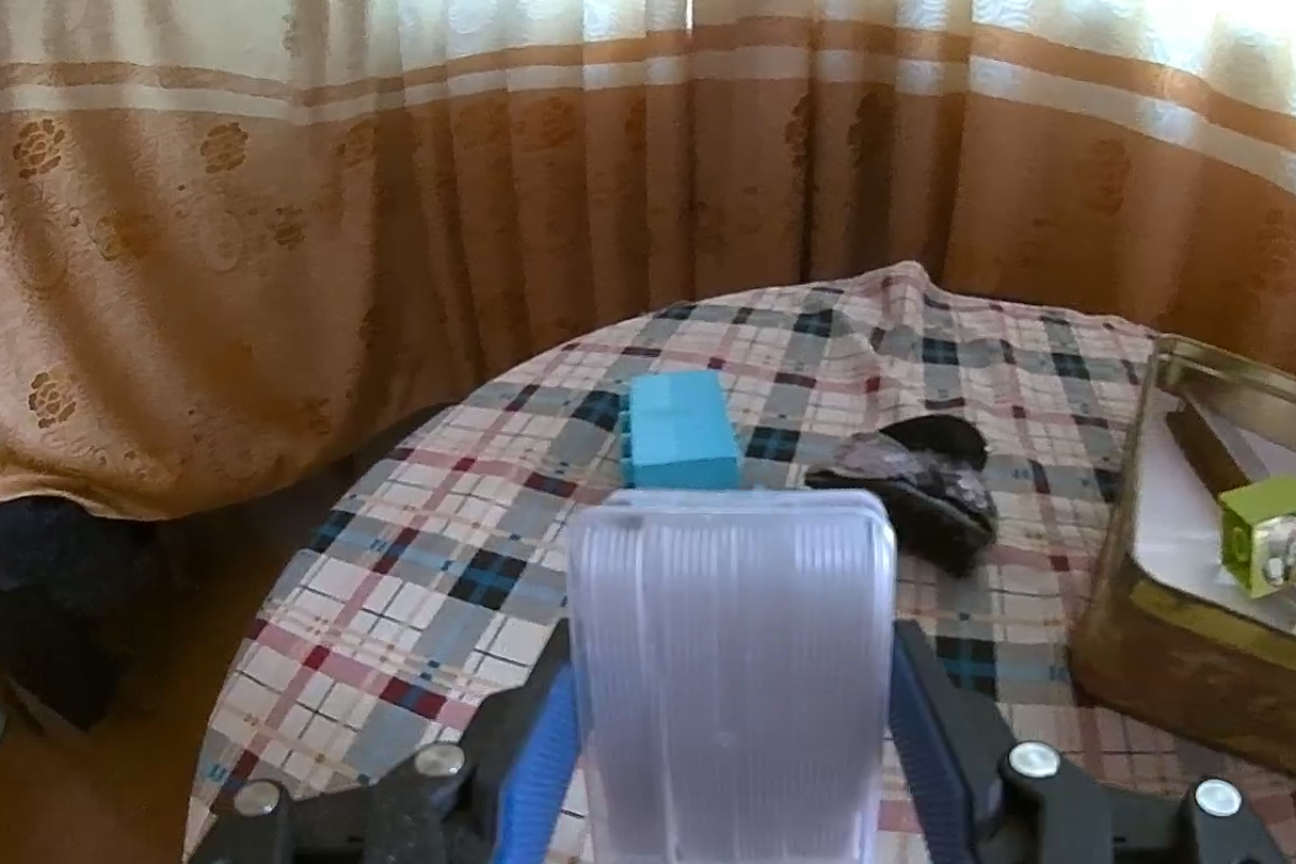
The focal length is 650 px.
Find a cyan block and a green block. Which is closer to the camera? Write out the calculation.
Cyan block: at (675, 426), depth ≈ 24.7 cm
Green block: at (1279, 531), depth ≈ 17.3 cm
Depths: 17.3 < 24.7
Answer: green block
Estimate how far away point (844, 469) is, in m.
0.230
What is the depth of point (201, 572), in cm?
92.7
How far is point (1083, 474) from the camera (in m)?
0.269
